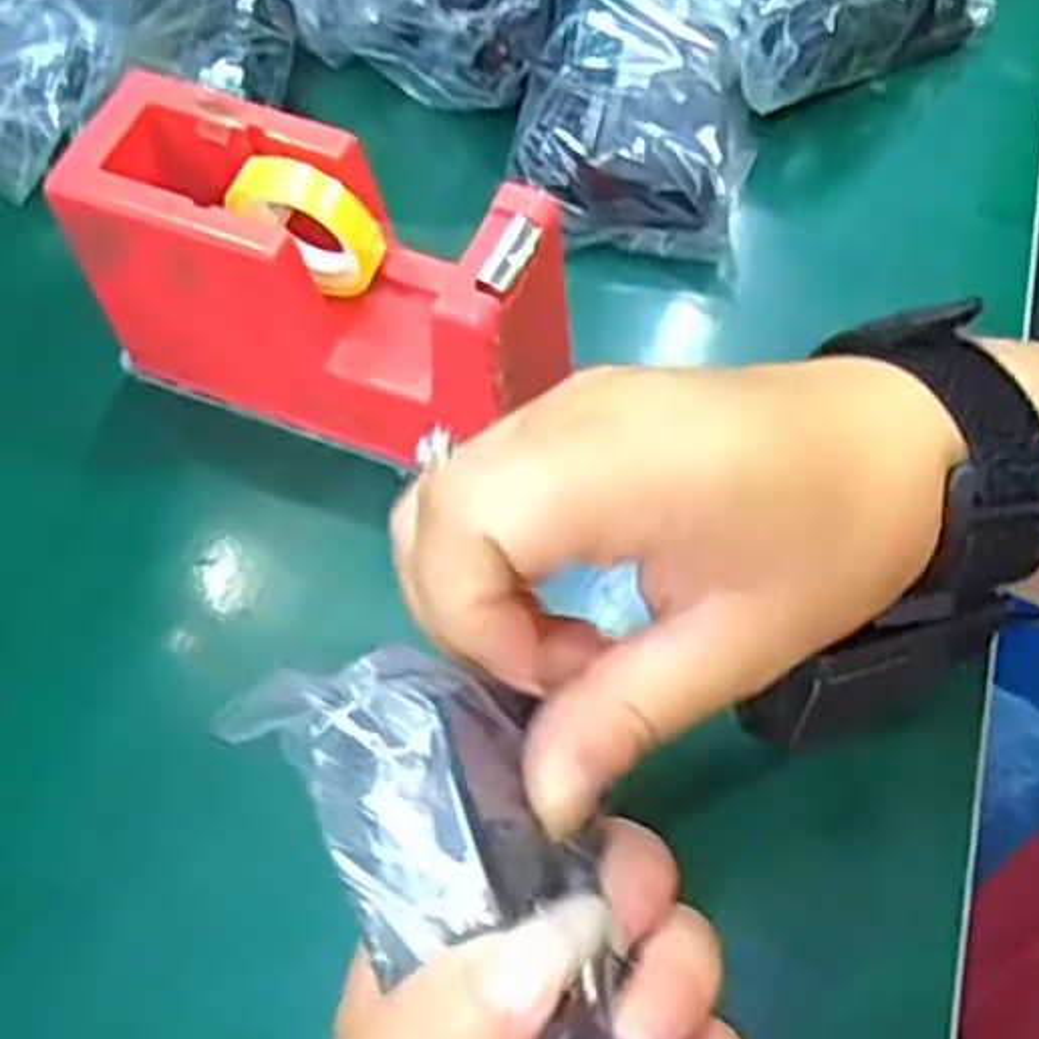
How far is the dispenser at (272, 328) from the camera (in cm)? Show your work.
Edges: (45, 197), (570, 361)
True span ≈ 15.3 cm
Apparent span = √((570 − 45)² + (361 − 197)²) = 550 px
Focal length ≈ 1190 px
Depth = focal length × true span ÷ apparent span = 1190 × 15.3 ÷ 550 = 33.1 cm
